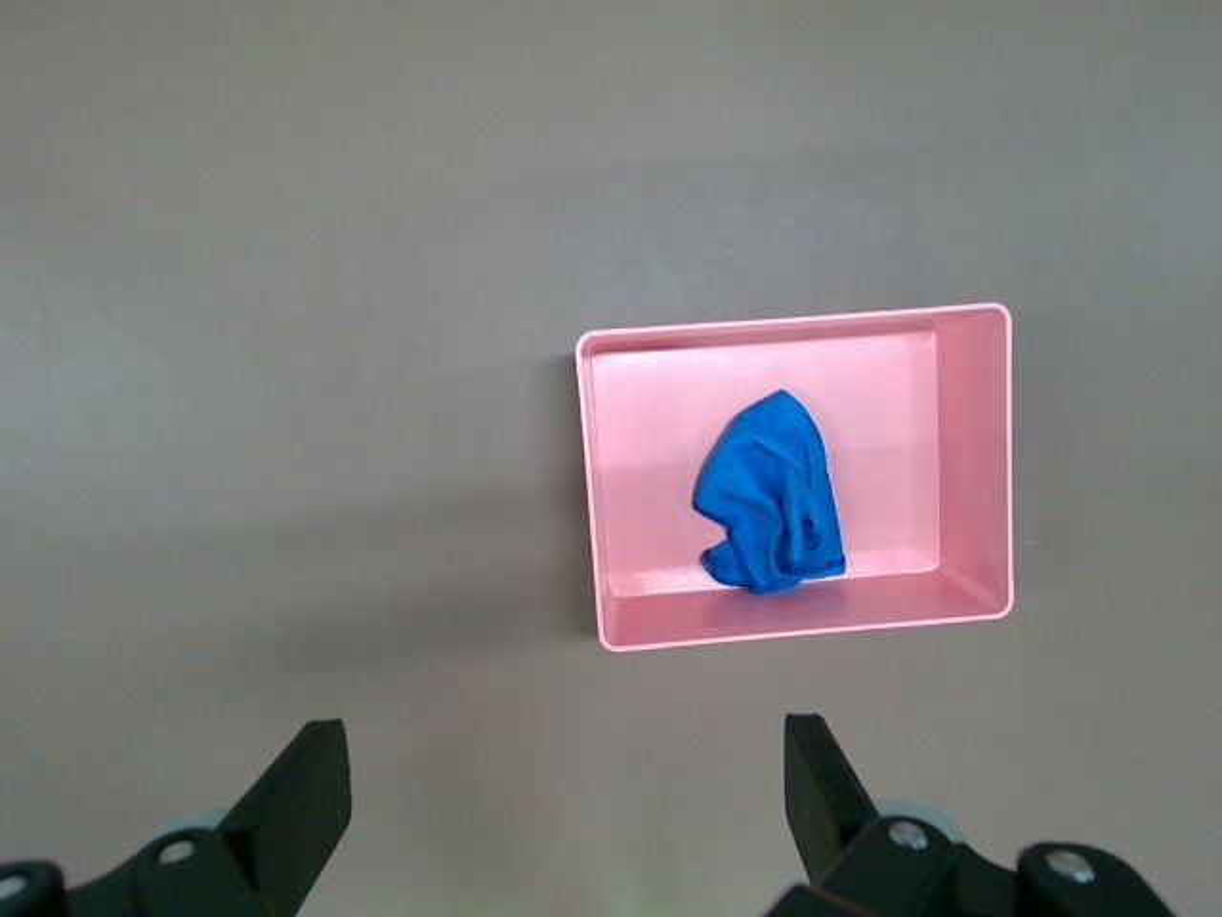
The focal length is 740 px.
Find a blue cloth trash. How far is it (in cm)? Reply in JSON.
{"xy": [768, 497], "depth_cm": 62.0}
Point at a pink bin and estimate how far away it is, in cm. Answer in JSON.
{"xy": [793, 627], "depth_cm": 57.7}
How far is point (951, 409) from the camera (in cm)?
62.4
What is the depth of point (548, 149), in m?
0.608
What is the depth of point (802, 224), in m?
0.621
